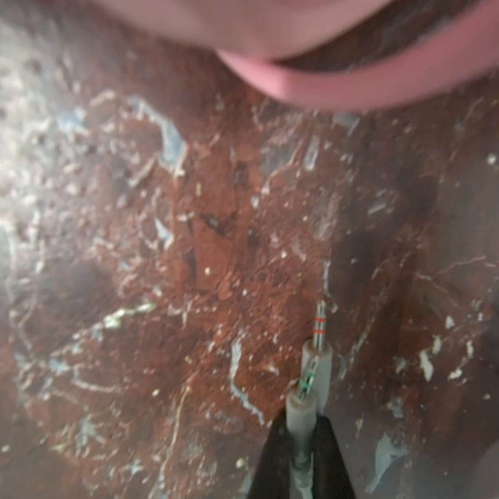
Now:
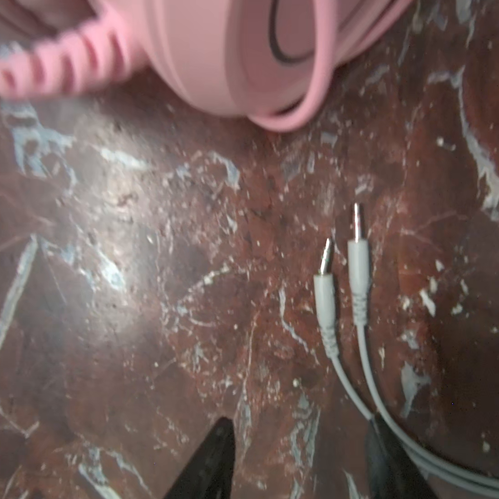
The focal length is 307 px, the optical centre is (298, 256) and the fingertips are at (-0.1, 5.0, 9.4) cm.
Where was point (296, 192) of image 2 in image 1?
[280, 198]
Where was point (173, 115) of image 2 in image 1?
[54, 0]
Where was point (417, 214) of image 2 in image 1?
[441, 254]
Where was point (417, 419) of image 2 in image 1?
[384, 492]
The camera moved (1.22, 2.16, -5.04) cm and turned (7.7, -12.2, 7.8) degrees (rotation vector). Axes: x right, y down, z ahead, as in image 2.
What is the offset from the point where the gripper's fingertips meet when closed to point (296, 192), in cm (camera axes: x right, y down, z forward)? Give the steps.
Match in image 1: (280, 198)
Lens distortion: small
Without the rotation = (280, 198) rotated by (-7.7, 12.2, -7.8) degrees = (341, 238)
Parallax in y = 238 - 192 = 46 px
Pixels from centre = 238 - 256 = -18 px
Depth = (focal length * move down - pixels from centre * move ahead) / parallax = (307 * 2.16 - (-18) * (-5.04)) / 46 = (663.12 - 90.72) / 46 = 572.4 / 46 = 12.4 cm
Right of the camera ≈ -0.1 cm
Down from the camera ≈ -2.4 cm
Offset = (right, down, depth) - fingertips = (-0.1, -2.4, 12.4) - (-0.1, 5.0, 9.4) = (0.0, -7.4, 3.0) cm
Between the fingers? no
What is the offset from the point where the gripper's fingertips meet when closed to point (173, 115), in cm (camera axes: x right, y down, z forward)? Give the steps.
Match in image 1: (54, 0)
Lens distortion: small
Without the rotation = (54, 0) rotated by (-7.7, 12.2, -7.8) degrees = (138, 113)
Parallax in x = 138 - 173 = -35 px
Pixels from centre = 138 - 298 = -160 px
Depth = (focal length * move right - pixels from centre * move ahead) / parallax = (307 * 1.22 - (-160) * (-5.04)) / (-35) = (374.54 - 806.4) / (-35) = -431.86 / (-35) = 12.3 cm
Right of the camera ≈ -5.0 cm
Down from the camera ≈ -5.3 cm
Offset = (right, down, depth) - fingertips = (-5.0, -5.3, 12.3) - (-0.1, 5.0, 9.4) = (-4.9, -10.3, 2.9) cm
Between the fingers? no
